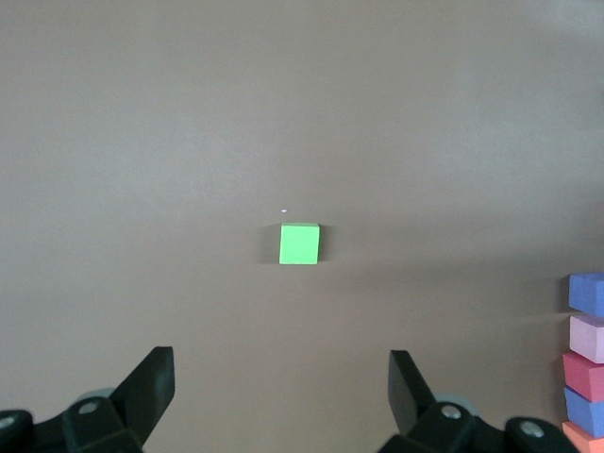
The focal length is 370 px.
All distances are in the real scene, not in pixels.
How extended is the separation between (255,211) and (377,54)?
33.2 cm

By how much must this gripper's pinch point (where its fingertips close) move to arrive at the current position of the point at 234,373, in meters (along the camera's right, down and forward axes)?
(-0.116, 0.193, 0.489)

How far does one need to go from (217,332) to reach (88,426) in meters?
0.570

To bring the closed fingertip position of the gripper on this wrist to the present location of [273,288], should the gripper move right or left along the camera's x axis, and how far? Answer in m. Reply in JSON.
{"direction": "left", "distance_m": 0.045}

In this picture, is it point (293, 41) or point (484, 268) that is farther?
point (484, 268)

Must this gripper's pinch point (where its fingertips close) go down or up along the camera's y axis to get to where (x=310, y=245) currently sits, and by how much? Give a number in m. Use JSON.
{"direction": "up", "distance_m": 0.038}

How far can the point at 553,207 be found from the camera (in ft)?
2.078

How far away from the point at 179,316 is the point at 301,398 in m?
0.264

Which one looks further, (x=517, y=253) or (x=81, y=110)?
(x=517, y=253)

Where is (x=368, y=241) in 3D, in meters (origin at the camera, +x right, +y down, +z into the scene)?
(0.110, 0.018, 0.633)

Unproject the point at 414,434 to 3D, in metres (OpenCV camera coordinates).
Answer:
(0.028, 0.052, 0.093)

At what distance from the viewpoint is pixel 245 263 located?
0.633m

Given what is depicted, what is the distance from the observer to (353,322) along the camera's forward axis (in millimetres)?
647

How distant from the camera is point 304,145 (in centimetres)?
61.4

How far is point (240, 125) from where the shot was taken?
0.609 meters

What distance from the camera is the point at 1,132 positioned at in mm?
603

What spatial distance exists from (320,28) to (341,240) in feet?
1.152

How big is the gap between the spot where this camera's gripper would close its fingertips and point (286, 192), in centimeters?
47.5

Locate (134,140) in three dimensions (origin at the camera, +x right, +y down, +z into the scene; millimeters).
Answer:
(-285, -151, 608)

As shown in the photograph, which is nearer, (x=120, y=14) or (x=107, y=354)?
(x=120, y=14)

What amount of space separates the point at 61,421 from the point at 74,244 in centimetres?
61.9

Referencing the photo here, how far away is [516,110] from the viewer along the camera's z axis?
24.22 inches

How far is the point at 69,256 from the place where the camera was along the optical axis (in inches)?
24.64

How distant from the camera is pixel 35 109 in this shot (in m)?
0.600

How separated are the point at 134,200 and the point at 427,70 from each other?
54.0cm
